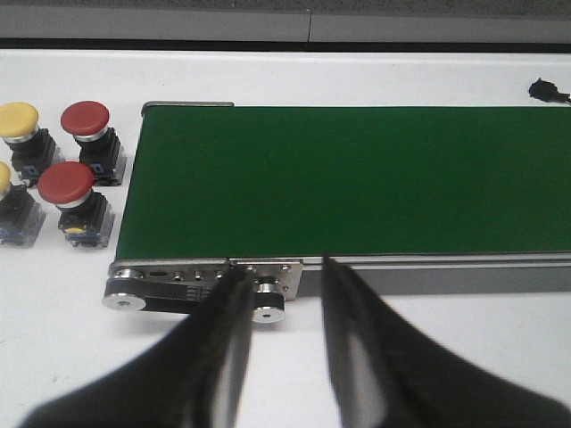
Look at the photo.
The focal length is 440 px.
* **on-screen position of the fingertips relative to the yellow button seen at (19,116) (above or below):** below
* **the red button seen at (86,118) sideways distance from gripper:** left by 16 cm
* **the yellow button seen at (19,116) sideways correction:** left by 22 cm
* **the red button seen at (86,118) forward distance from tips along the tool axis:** 27 cm
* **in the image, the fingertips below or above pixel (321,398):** above
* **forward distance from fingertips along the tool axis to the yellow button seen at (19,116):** 27 cm
